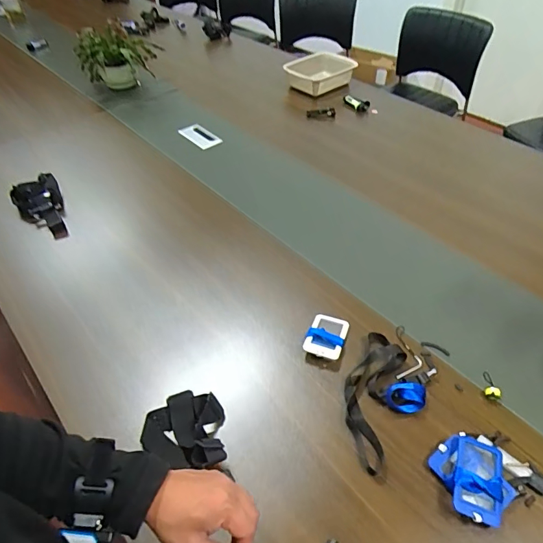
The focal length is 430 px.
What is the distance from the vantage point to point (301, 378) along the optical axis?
30.34 inches

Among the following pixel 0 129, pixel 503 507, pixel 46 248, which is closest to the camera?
pixel 503 507

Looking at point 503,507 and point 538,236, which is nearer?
point 503,507

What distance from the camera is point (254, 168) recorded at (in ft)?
4.360

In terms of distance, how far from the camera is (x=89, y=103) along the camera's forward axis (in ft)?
5.000

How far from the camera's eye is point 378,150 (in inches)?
55.61

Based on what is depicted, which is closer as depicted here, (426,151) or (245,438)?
(245,438)

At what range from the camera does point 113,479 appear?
42.1 cm

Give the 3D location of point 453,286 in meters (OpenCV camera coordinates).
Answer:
(0.425, 0.036, 1.002)

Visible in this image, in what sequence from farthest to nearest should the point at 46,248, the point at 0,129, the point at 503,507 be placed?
1. the point at 0,129
2. the point at 46,248
3. the point at 503,507

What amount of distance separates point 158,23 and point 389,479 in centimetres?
229.8

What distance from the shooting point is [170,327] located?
887 mm

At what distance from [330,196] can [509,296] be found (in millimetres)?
535

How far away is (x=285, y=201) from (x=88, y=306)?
64.5cm

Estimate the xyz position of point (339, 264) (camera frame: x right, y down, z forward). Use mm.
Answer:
(188, -21, 1191)

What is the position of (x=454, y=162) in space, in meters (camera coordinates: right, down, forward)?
(0.551, -0.328, 1.290)

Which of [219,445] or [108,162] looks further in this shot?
[108,162]

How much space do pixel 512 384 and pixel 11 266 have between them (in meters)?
1.125

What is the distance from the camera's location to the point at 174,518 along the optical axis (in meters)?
0.414

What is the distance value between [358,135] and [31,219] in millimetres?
1026

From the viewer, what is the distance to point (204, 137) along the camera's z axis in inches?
52.89

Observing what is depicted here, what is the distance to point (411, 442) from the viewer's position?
68.6cm

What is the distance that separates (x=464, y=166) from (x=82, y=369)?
1.156 m
